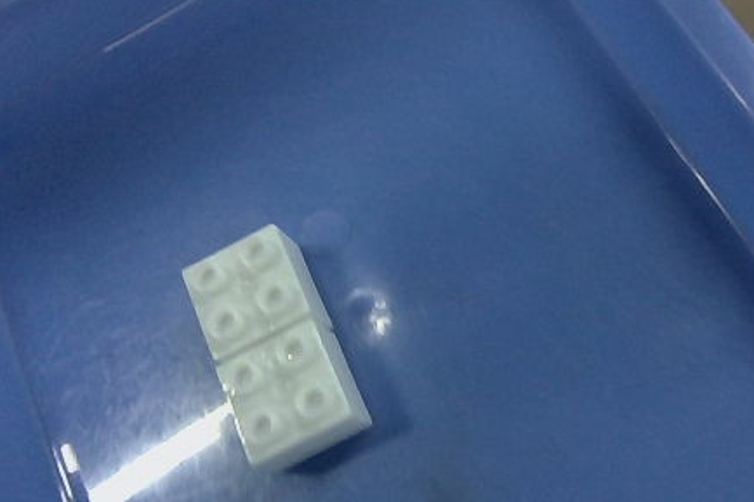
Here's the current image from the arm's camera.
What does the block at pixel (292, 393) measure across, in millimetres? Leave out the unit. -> 34
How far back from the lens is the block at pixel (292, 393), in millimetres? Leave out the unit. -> 224
